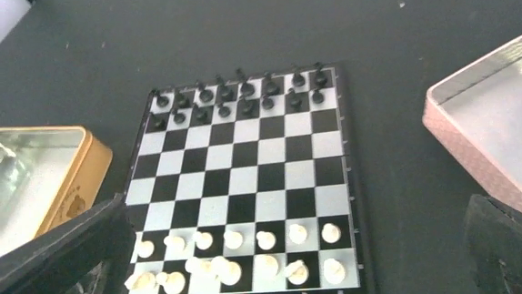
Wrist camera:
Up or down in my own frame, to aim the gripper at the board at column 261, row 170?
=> down
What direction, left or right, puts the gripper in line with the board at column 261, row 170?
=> left
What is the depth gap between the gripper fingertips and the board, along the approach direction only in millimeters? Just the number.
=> 245
